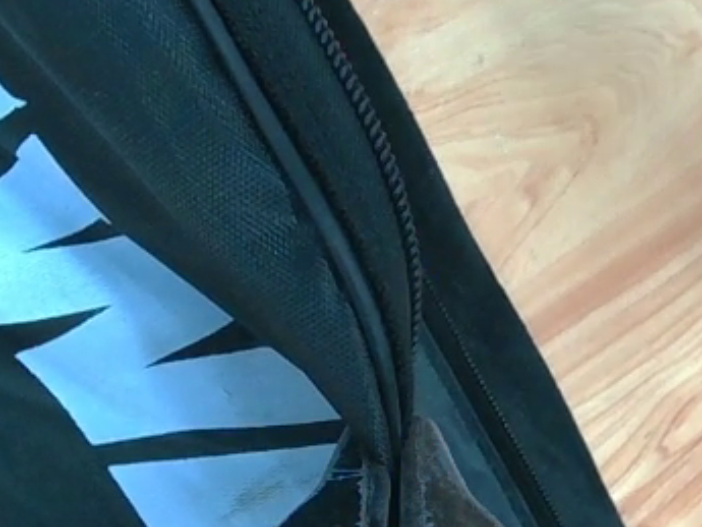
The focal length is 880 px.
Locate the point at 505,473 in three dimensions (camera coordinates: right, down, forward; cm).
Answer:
(4.2, 5.7, 23.5)

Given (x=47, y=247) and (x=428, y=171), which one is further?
(x=428, y=171)

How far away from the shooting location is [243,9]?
187 mm

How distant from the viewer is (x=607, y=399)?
0.247 meters

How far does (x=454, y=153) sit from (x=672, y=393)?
9.7cm

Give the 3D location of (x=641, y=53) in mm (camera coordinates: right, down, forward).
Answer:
(87, -62, 264)

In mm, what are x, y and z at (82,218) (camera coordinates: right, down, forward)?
(-61, -10, 206)

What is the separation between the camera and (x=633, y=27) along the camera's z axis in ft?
0.866

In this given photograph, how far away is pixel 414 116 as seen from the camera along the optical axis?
0.781 ft

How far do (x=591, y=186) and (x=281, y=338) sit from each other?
0.111 meters

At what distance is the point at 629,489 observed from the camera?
9.67 inches

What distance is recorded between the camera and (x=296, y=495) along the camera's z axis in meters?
0.214

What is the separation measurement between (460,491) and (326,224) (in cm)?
7.8

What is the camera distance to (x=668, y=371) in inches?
10.00

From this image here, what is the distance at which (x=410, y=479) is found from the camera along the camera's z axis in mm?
110

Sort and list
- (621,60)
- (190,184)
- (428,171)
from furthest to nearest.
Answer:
(621,60)
(428,171)
(190,184)

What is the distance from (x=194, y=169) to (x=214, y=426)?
0.062 meters

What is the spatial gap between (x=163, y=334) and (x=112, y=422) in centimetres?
2.3

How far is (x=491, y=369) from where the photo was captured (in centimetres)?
23.3

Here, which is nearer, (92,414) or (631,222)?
(92,414)

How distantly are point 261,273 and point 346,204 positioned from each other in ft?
0.091

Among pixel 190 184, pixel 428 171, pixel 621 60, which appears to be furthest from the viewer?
pixel 621 60
